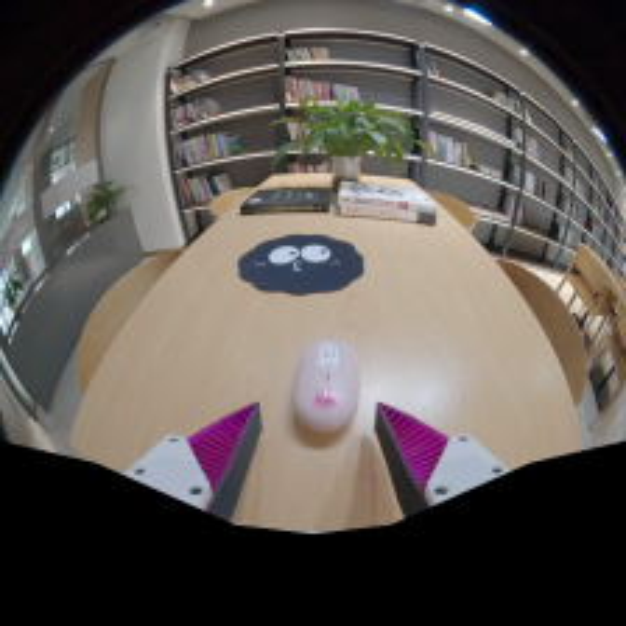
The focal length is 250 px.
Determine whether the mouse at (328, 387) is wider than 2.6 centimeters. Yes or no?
yes

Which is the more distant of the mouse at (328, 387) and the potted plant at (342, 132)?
the potted plant

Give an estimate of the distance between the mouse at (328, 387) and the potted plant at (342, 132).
0.680 meters

